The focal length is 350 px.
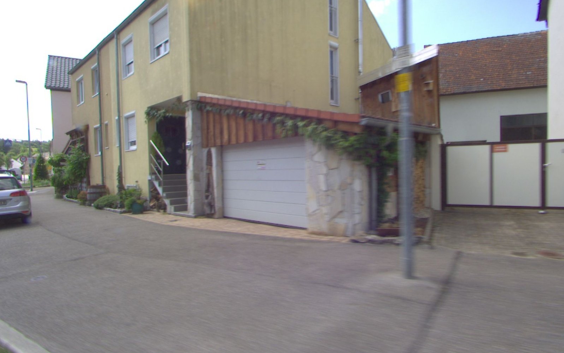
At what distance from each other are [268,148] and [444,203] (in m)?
4.90

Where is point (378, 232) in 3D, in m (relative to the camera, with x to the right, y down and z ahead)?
(1.84, 1.03, 6.58)

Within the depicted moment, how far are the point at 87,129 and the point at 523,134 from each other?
2562cm

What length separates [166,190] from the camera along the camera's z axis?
11.6 meters

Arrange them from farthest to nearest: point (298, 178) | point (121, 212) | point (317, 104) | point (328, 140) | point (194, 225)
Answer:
point (317, 104)
point (121, 212)
point (194, 225)
point (298, 178)
point (328, 140)

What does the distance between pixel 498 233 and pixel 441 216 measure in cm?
189

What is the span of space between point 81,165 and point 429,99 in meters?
16.5

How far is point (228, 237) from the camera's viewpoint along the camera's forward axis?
7.13 metres

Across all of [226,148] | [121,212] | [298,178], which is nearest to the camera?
[298,178]

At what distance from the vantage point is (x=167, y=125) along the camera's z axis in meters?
12.9

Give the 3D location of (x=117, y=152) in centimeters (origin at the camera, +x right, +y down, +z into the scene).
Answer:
(-694, -99, 1492)

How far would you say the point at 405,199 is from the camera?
8.21 m

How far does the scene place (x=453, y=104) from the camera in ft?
76.3

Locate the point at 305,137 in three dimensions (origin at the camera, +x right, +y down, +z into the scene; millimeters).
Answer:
(489, -761, 7054)

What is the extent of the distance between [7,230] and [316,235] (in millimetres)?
8047

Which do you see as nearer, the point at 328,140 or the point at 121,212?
the point at 328,140

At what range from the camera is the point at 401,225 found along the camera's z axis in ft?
22.2

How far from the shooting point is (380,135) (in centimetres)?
662

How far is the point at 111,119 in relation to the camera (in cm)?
1529

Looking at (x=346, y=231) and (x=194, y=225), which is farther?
(x=194, y=225)

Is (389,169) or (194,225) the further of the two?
(194,225)

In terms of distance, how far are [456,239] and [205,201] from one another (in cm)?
670

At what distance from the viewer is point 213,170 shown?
32.5ft
